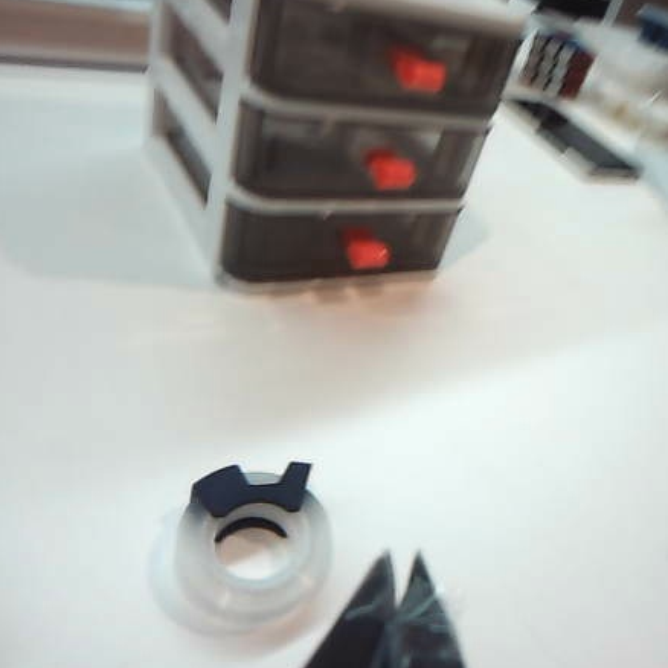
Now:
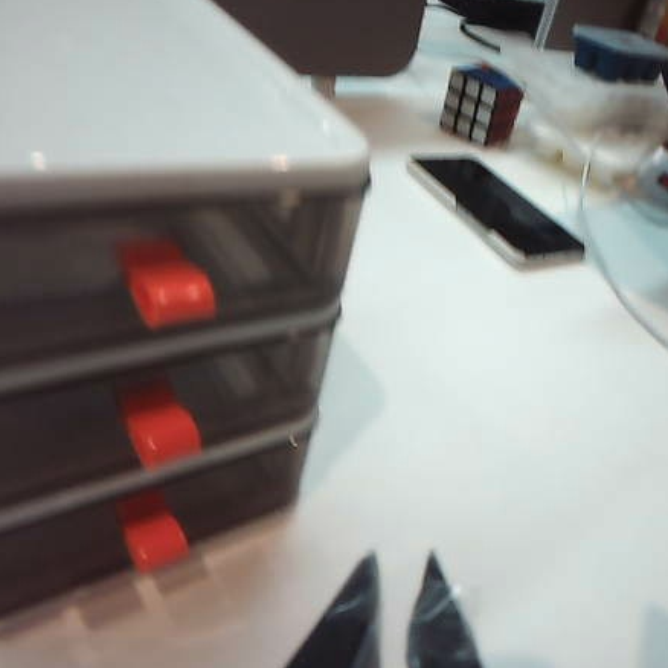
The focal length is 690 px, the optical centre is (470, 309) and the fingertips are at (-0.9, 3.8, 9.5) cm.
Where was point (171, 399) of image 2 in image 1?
[395, 155]
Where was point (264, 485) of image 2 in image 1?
[420, 251]
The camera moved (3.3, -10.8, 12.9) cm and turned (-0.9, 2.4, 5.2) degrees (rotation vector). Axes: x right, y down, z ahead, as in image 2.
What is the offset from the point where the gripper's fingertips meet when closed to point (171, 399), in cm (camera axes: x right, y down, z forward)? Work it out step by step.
Same point in image 1: (395, 155)
Lens distortion: small
With the camera's turn undone = (395, 155) rotated by (0.9, -2.4, -5.2) degrees = (351, 151)
Disparity in y = 151 - 399 = -248 px
Pixels from centre = 151 - 309 = -158 px
Depth = (focal length * move down - pixels from centre * move ahead) / disparity = (690 * (-10.8) - (-158) * 12.9) / (-248) = (-7452 - (-2038.2)) / (-248) = -5413.8 / (-248) = 21.8 cm
Right of the camera = (x - centre x) * depth / focal length = (171 - 470) * 21.8 / 690 = -9.4 cm
Down from the camera = (y - centre y) * depth / focal length = (399 - 309) * 21.8 / 690 = 2.8 cm
Offset = (right, down, depth) - fingertips = (-9.4, 2.8, 21.8) - (-0.9, 3.8, 9.5) = (-8.5, -1.0, 12.3) cm
Between the fingers? no
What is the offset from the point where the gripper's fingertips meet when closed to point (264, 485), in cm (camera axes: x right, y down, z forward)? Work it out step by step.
Same point in image 1: (420, 251)
Lens distortion: small
With the camera's turn undone = (420, 251) rotated by (0.9, -2.4, -5.2) degrees = (385, 246)
Disparity in y = 246 - 485 = -239 px
Pixels from centre = 246 - 309 = -63 px
Depth = (focal length * move down - pixels from centre * move ahead) / disparity = (690 * (-10.8) - (-63) * 12.9) / (-239) = (-7452 - (-812.7)) / (-239) = -6639.3 / (-239) = 27.8 cm
Right of the camera = (x - centre x) * depth / focal length = (264 - 470) * 27.8 / 690 = -8.3 cm
Down from the camera = (y - centre y) * depth / focal length = (485 - 309) * 27.8 / 690 = 7.1 cm
Offset = (right, down, depth) - fingertips = (-8.3, 7.1, 27.8) - (-0.9, 3.8, 9.5) = (-7.4, 3.3, 18.3) cm
Between the fingers? no
